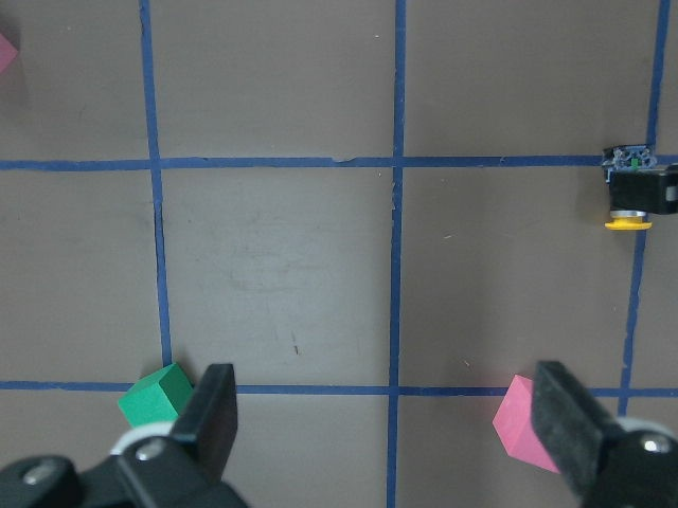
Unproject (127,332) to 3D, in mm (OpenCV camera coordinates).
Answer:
(-230, 84, 518)

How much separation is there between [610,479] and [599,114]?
18.11 inches

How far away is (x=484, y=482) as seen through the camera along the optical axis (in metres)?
0.534

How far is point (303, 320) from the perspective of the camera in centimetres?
50.9

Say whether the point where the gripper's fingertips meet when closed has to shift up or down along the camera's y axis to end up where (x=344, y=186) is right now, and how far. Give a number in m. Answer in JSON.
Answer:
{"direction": "up", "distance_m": 0.103}

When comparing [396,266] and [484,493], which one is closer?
[396,266]

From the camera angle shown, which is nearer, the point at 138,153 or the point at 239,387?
the point at 138,153

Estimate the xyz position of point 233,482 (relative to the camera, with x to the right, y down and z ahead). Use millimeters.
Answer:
(-126, 253, 544)

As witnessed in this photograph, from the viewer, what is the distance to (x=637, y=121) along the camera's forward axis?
18.33 inches

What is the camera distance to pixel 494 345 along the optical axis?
1.664 feet

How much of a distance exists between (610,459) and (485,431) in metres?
0.461

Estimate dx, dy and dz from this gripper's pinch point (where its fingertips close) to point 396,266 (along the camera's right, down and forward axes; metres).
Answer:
(0.038, -0.025, 0.337)

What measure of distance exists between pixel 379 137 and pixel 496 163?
0.115 meters

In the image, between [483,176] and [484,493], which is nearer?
[483,176]

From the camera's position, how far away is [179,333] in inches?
20.33

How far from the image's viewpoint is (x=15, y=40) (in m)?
0.469

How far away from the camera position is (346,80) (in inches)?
18.39

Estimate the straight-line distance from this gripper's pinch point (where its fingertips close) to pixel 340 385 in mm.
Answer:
376

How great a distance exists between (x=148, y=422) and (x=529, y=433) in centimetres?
36.3

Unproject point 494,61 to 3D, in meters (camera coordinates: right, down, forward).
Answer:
(0.136, -0.177, 0.460)

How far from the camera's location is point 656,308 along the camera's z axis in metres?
0.496

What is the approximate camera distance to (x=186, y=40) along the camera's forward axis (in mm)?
465

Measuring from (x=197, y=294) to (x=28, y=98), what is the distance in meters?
0.250

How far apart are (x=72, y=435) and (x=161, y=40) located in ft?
1.398

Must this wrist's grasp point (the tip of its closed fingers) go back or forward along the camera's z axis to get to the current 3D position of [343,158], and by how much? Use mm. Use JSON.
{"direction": "forward", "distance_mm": 320}
